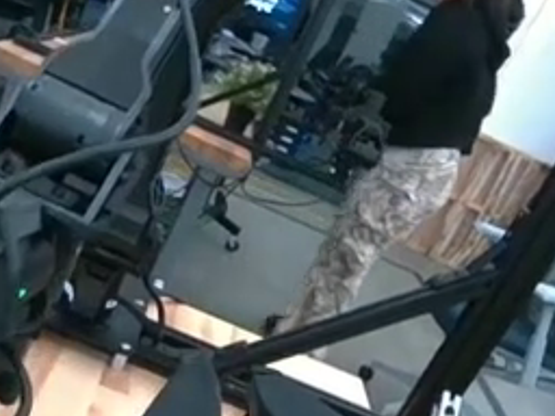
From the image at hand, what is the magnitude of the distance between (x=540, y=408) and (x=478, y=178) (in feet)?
5.51

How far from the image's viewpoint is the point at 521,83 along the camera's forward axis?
429.5 cm

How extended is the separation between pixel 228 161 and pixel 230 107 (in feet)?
0.96

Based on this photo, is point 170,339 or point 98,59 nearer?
point 98,59

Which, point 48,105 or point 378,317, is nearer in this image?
point 48,105

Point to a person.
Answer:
(419, 126)

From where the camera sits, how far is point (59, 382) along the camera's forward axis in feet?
1.98

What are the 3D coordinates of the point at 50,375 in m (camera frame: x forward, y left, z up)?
(0.604, 0.205, -0.151)

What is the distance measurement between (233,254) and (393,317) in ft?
8.96

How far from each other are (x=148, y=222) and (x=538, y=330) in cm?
202.8

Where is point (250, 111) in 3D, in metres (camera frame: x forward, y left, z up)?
(2.133, 0.089, 0.282)

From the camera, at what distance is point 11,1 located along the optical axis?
13.476 feet

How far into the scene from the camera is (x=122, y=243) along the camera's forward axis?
25.18 inches

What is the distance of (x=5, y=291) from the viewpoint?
0.35 meters

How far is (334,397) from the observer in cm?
78.2

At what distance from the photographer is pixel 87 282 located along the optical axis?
0.67 m

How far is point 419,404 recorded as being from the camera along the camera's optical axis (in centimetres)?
71.3

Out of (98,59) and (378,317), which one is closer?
(98,59)
